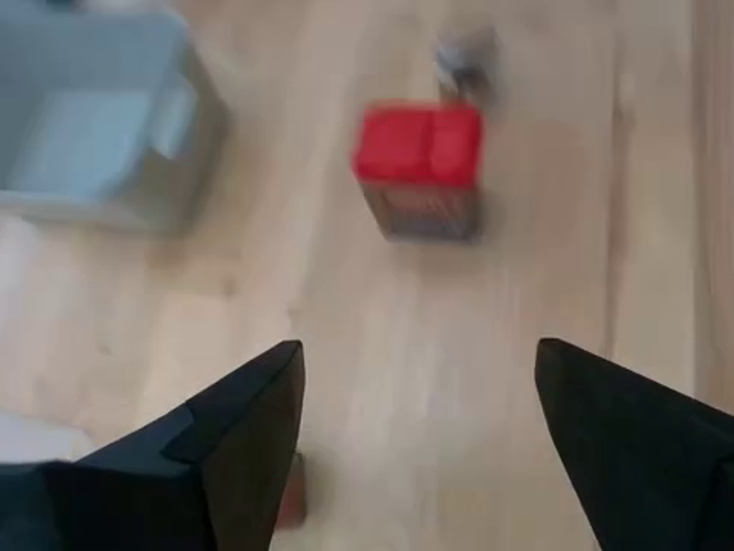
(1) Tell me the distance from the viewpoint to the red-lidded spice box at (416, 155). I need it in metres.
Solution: 0.250m
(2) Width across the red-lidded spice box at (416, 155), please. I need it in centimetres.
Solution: 6.1cm
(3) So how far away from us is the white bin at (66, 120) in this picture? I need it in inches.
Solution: 16.3in
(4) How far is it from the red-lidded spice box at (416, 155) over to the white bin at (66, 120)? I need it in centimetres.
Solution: 33.1cm
